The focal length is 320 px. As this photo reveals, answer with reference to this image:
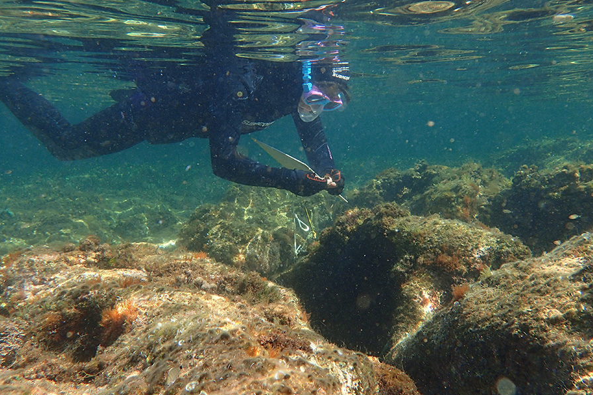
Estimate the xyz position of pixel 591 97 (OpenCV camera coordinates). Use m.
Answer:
(36.51, -12.32, 37.63)

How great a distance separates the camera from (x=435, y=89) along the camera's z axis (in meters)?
34.5

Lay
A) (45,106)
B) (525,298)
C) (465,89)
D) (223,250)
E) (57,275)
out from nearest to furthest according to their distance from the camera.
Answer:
(525,298), (57,275), (223,250), (45,106), (465,89)

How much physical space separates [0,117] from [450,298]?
96.5m

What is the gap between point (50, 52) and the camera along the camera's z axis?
49.8 ft

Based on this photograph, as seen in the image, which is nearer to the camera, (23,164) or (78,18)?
(78,18)

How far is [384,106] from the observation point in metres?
49.8

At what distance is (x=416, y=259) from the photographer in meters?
4.28

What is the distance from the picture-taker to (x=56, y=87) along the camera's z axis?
87.4 ft

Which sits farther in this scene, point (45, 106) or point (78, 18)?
point (78, 18)

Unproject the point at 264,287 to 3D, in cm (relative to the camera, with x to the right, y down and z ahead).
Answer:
(-40, 117, 426)

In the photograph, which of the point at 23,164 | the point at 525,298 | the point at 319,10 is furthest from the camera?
the point at 23,164

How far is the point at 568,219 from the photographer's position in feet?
22.0

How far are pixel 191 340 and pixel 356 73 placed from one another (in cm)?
2379

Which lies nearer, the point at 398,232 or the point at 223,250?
the point at 398,232

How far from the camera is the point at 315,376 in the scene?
5.96ft

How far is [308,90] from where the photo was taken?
700cm

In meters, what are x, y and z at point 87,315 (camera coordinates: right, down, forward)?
(-1.90, 1.08, 3.07)

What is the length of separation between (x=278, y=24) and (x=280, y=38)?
4.96ft

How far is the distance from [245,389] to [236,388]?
5cm

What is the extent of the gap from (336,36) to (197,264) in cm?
1254

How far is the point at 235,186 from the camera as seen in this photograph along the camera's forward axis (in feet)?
37.4

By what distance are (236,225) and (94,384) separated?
19.3 feet
